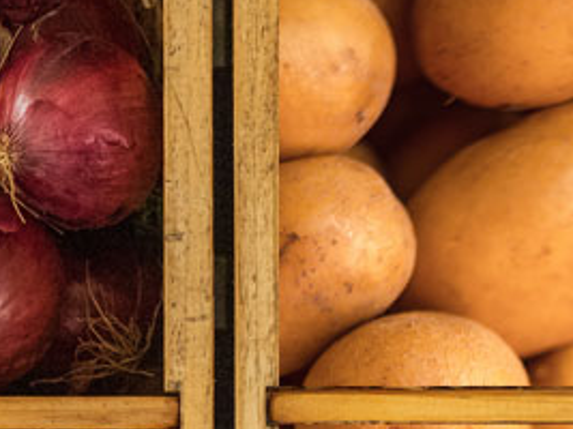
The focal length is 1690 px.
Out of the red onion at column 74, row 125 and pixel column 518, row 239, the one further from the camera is pixel column 518, row 239.
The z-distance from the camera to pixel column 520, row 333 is 25.4 inches.
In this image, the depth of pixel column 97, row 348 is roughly 23.7 inches.
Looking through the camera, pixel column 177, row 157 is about 21.7 inches away.
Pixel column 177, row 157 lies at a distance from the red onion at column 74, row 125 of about 1.4 inches.
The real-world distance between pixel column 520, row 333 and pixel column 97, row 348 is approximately 6.5 inches.
